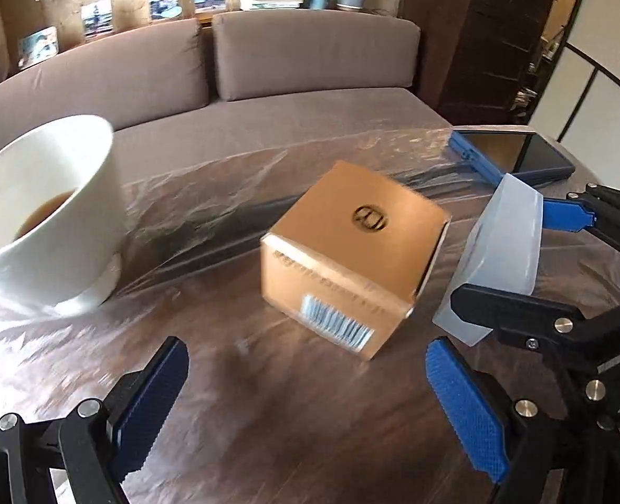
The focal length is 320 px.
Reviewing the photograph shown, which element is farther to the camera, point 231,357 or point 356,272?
point 231,357

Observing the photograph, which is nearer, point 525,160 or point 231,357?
point 231,357

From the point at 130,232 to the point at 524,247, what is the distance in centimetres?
19.0

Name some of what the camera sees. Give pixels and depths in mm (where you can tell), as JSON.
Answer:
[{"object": "white cup", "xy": [40, 220]}, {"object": "cardboard box", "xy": [350, 256], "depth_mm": 103}]

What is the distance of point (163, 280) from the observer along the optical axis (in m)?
0.143

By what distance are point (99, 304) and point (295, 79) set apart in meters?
1.244

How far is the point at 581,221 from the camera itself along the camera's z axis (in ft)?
0.426

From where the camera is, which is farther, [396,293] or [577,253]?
[577,253]

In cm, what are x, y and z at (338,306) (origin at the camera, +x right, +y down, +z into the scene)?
(1.0, 1.9, 11.0)

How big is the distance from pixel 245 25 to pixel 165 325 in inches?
45.46

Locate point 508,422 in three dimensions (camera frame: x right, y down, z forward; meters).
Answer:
(0.050, 0.042, 0.061)

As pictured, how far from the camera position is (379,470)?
0.332ft

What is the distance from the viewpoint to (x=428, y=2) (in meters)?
1.154

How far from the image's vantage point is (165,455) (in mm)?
96

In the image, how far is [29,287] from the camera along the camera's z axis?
0.091m

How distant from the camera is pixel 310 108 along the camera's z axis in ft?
3.657

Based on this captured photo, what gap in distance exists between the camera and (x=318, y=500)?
0.092 m

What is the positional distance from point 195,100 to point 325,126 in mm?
487
